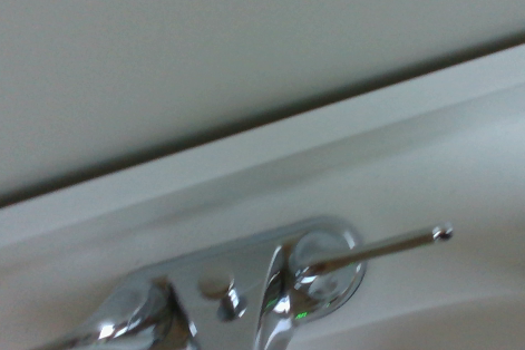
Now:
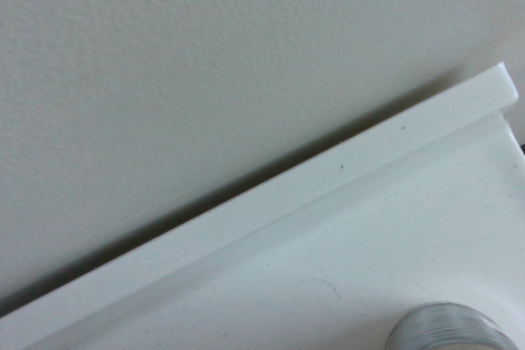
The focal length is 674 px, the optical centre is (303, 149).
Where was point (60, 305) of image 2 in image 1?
[323, 127]
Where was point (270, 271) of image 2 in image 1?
[506, 140]
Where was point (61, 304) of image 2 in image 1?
[324, 126]
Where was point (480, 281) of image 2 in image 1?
out of view
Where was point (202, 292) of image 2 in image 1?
[436, 149]
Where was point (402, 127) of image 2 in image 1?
out of view
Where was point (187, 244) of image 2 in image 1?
[455, 90]
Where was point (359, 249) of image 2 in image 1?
out of view
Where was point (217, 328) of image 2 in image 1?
[446, 185]
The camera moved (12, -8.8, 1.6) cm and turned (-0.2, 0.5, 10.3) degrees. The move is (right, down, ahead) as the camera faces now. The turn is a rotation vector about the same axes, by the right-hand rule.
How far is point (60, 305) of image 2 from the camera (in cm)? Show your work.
Same point in image 1: (323, 127)
Lens distortion: small
With the camera's turn undone = (323, 127) rotated by (0.2, -0.5, -10.3) degrees = (313, 122)
Disparity in x = 313 - 60 = 253 px
Pixels from centre = 313 - 303 = 10 px
Depth = (focal length * move right - pixels from centre * move ahead) / disparity = (674 * 12 - 10 * 1.6) / 253 = (8088 - 16) / 253 = 8072 / 253 = 31.9 cm
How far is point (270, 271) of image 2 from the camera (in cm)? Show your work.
Same point in image 1: (506, 140)
Lens distortion: small
With the camera's turn undone = (506, 140) rotated by (0.2, -0.5, -10.3) degrees = (495, 102)
Disparity in x = 495 - 270 = 225 px
Pixels from centre = 495 - 303 = 192 px
Depth = (focal length * move right - pixels from centre * move ahead) / disparity = (674 * 12 - 192 * 1.6) / 225 = (8088 - 307.2) / 225 = 7780.8 / 225 = 34.6 cm
